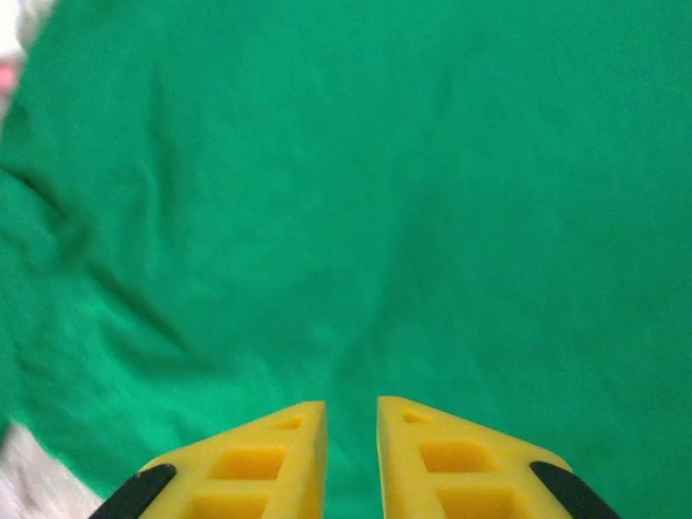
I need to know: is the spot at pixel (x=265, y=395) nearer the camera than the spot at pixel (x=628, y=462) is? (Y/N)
N.
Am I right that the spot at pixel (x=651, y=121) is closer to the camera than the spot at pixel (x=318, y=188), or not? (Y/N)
Y.
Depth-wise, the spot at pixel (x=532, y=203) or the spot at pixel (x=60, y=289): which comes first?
The spot at pixel (x=532, y=203).
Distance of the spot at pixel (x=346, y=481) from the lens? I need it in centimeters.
19.7 cm.
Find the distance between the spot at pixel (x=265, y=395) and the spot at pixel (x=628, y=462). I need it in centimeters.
16.4 cm.
